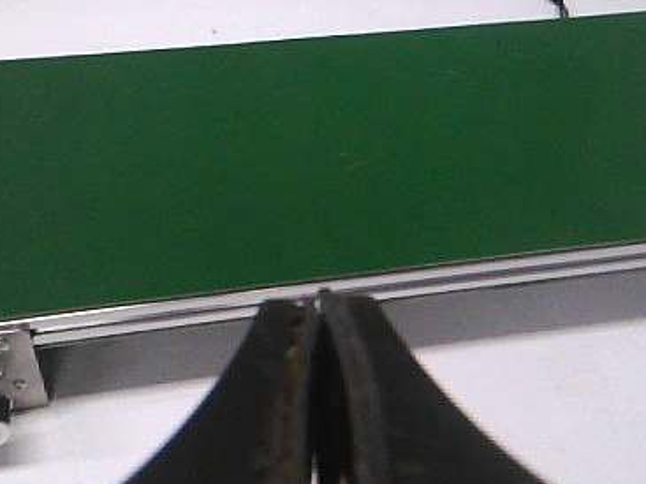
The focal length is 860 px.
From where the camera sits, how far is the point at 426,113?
1.387 feet

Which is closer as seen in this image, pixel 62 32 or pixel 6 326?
pixel 6 326

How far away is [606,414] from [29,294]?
26.4cm

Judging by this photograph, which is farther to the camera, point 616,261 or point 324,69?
point 324,69

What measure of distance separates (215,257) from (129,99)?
0.337 ft

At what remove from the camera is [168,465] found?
0.254 feet

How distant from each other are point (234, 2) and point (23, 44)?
0.452 ft

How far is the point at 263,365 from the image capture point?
0.098m

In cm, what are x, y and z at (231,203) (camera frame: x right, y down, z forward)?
(-4.1, -1.7, 38.4)

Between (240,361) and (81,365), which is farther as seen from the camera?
(81,365)

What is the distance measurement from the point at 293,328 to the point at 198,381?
0.312 m

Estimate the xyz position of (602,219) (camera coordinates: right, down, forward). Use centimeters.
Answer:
(12.6, -1.1, 39.1)

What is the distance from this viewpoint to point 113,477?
381 mm

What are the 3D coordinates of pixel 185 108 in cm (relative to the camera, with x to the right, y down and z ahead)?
(-6.7, -6.5, 41.5)

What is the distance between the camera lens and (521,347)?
1.414 feet

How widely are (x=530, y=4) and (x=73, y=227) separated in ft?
1.200

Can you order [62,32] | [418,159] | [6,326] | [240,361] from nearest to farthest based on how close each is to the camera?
[240,361] < [6,326] < [418,159] < [62,32]

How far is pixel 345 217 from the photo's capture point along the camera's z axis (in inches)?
15.09

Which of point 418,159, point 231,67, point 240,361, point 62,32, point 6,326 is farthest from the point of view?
point 62,32

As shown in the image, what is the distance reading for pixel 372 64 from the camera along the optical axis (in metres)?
0.440

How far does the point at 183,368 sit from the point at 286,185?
0.328 feet

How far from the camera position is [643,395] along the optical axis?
16.57 inches

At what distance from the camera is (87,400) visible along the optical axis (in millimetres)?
401
